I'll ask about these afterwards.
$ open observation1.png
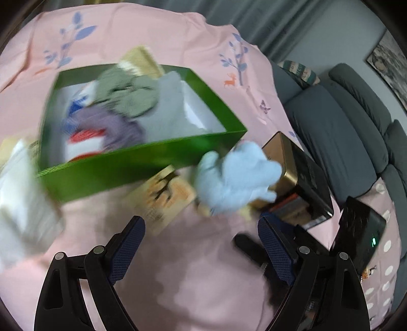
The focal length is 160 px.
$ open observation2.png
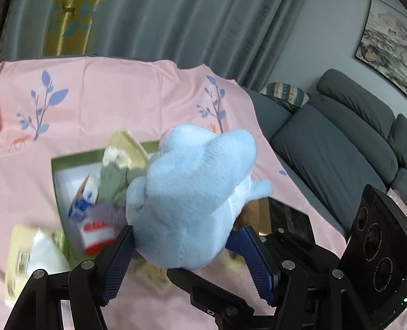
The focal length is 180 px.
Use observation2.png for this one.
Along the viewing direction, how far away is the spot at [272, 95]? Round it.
Approximately 104 cm.
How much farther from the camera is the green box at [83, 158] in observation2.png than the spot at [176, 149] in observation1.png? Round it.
12 cm.
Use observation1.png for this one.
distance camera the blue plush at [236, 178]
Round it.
Approximately 16 cm.
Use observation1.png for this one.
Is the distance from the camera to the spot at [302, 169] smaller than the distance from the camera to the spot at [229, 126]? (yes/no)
Yes.
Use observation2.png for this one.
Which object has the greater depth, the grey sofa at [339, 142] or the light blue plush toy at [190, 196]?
The grey sofa.
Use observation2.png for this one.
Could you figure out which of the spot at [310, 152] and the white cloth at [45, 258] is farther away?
The spot at [310, 152].
